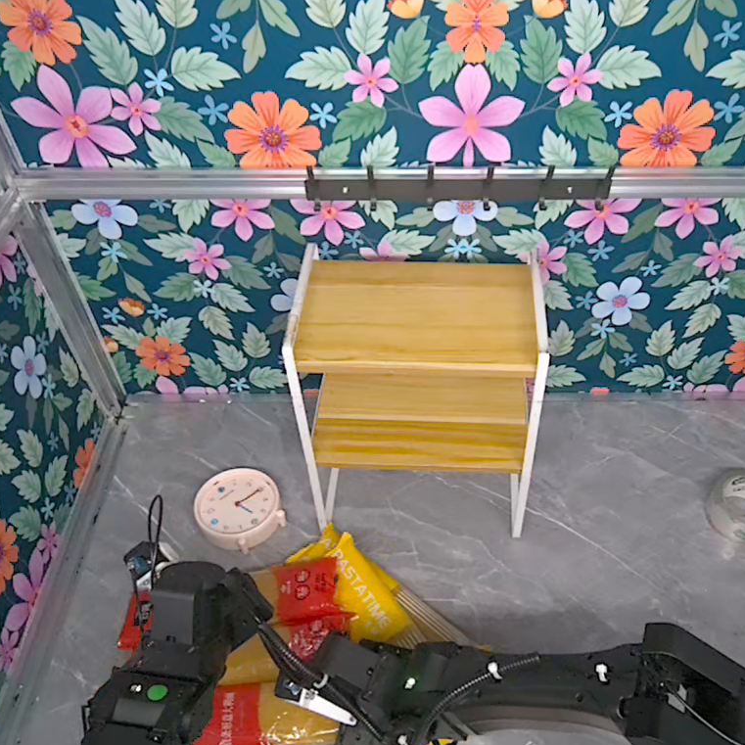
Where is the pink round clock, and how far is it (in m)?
(240, 508), 1.057 m
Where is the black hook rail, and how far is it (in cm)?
(370, 187), 94.1 cm
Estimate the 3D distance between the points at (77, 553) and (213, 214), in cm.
53.7
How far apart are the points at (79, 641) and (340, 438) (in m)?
0.444
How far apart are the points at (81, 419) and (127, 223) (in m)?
0.359
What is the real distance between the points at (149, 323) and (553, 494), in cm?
69.7
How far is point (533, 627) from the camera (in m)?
0.947
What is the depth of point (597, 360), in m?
1.214
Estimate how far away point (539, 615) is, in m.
0.979
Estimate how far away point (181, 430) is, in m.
1.199
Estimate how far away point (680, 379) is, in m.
1.246
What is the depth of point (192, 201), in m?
0.991
